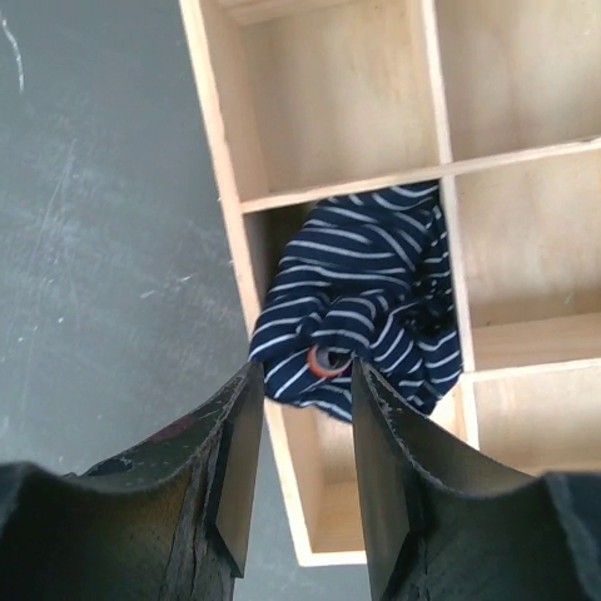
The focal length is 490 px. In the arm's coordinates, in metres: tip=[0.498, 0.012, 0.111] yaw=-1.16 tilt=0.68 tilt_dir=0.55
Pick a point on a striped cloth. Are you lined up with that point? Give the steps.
Striped cloth: at (362, 288)
Spot straight below the gripper: (313, 354)
Gap right in the picture ≈ 0.015 m
Gap up in the picture ≈ 0.021 m
Picture right, in the arm's axes = (cos(yaw), sin(yaw)) = (cos(-1.16), sin(-1.16)) = (0.399, -0.917)
Picture up, in the arm's axes = (-sin(yaw), cos(yaw)) = (0.917, 0.399)
Move = gap right × picture right + gap up × picture up = 0.015 × (0.399, -0.917) + 0.021 × (0.917, 0.399) = (0.025, -0.005) m
Goal = tip + move = (0.498, 0.012) + (0.025, -0.005) = (0.523, 0.007) m
Length of the move = √(0.025² + (-0.005)²) = 0.025 m
Lined up (within 0.02 m)? 0.025 ≥ 0.02, so no
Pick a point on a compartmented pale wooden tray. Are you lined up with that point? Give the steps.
Compartmented pale wooden tray: at (551, 112)
Spot straight below the gripper: (313, 354)
Gap right in the picture ≈ 0.092 m
Gap up in the picture ≈ 0.088 m
Picture right, in the arm's axes = (cos(yaw), sin(yaw)) = (cos(-1.16), sin(-1.16)) = (0.399, -0.917)
Picture up, in the arm's axes = (-sin(yaw), cos(yaw)) = (0.917, 0.399)
Move = gap right × picture right + gap up × picture up = 0.092 × (0.399, -0.917) + 0.088 × (0.917, 0.399) = (0.117, -0.049) m
Goal = tip + move = (0.498, 0.012) + (0.117, -0.049) = (0.615, -0.037) m
Length of the move = √(0.117² + (-0.049)²) = 0.127 m
Lined up (within 0.02 m)? 0.127 ≥ 0.02, so no
